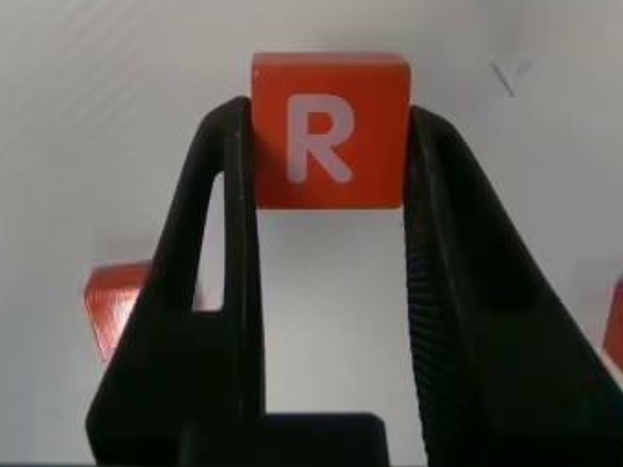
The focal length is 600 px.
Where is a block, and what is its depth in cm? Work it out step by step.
Pixel: (329, 96)
Opposite edges: (331, 54), (331, 208)
Size in pixels = 208 − 54 = 154 px
Actual size ≈ 3.2 cm
Distance = focal length × actual size ÷ size in pixels = 600 × 3.2 ÷ 154 = 12.5 cm
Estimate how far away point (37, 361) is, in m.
0.212
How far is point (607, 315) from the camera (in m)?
0.213
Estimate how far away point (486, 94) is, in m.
0.182
